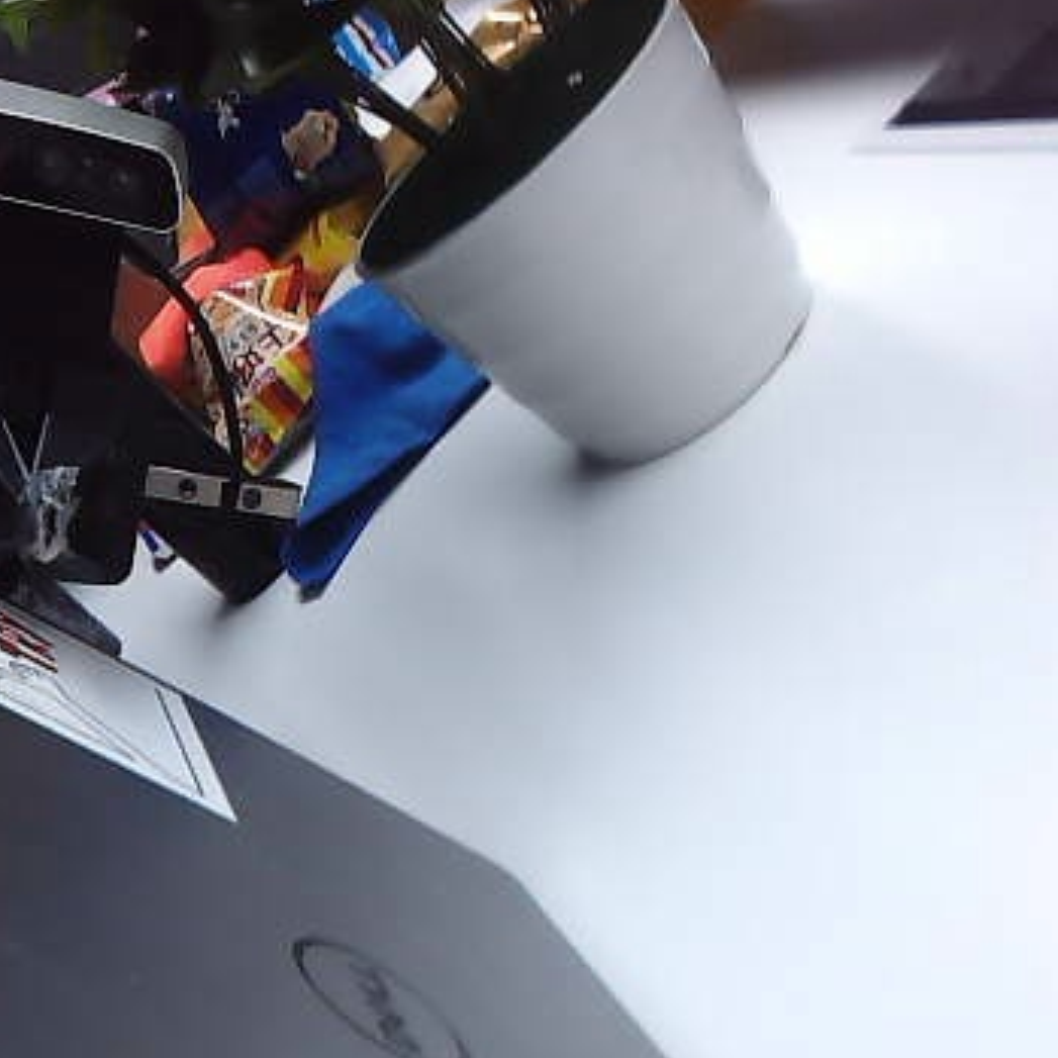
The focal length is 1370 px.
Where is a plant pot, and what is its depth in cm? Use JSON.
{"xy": [586, 237], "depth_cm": 50.3}
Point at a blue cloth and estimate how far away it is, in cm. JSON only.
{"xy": [392, 389], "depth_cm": 85.5}
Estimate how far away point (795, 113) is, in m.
0.714
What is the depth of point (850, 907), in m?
0.354
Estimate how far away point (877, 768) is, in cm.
37.9
